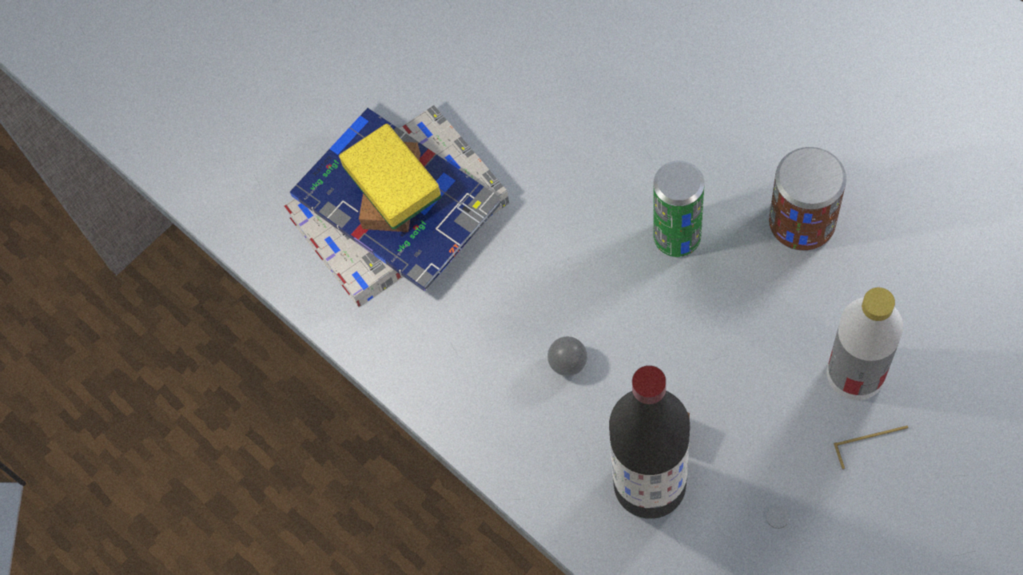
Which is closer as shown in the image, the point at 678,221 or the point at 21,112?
the point at 678,221

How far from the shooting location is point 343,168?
1.78 meters

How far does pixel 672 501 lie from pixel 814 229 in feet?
1.10

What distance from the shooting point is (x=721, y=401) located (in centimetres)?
167.8

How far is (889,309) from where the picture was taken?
1502 millimetres

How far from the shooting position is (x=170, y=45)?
1.93m

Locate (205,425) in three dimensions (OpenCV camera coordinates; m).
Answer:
(-0.516, 0.233, 2.659)

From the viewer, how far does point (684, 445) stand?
57.85 inches

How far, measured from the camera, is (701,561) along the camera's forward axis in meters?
1.61

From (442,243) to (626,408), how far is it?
37.8 cm

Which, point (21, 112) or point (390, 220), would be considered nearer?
point (390, 220)

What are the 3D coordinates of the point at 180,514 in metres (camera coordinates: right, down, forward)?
(-0.546, 0.375, 2.598)

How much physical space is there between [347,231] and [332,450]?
37.03 inches

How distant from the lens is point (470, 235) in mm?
1747

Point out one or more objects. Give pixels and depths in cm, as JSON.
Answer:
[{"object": "bottle", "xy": [865, 345], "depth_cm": 154.1}, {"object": "book", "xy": [425, 229], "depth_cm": 174.4}]

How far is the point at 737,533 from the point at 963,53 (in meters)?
0.64

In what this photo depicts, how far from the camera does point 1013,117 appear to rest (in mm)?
1789

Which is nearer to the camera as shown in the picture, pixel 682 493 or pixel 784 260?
pixel 682 493
